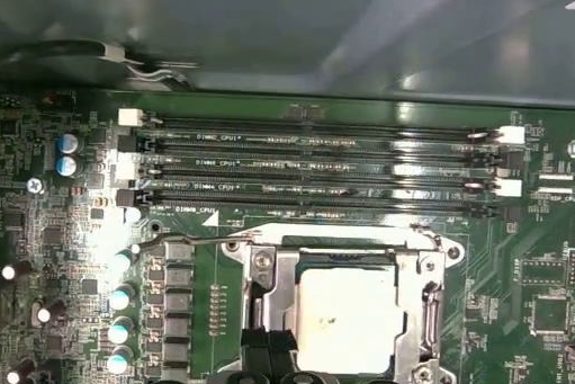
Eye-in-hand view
the cpu how wide
[A] 3 inches [B] 2 inches [C] 6 inches
[B]
Can you tell how far the cpu is from the camera?
[A] 7 inches [B] 15 inches [C] 33 inches [D] 3 inches
[A]
